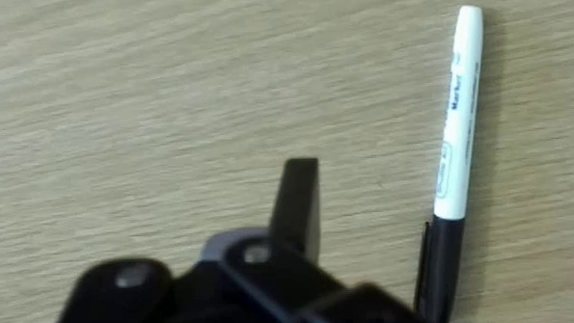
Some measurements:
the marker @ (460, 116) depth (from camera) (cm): 28
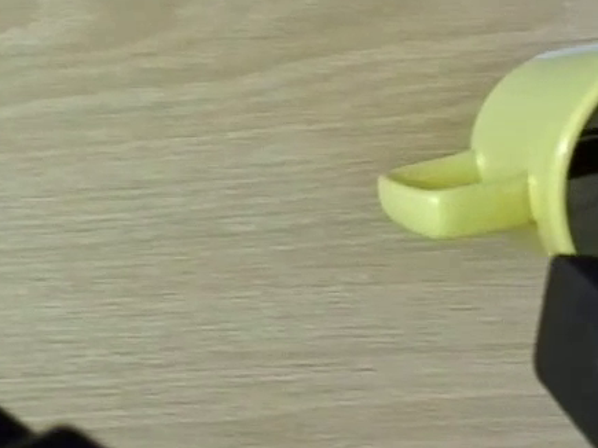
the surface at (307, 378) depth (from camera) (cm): 44
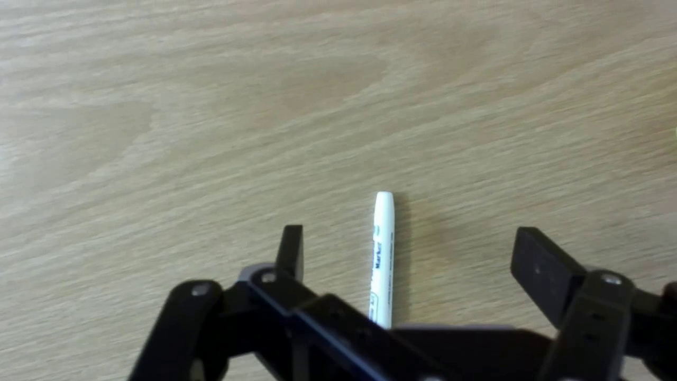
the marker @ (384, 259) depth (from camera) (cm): 21
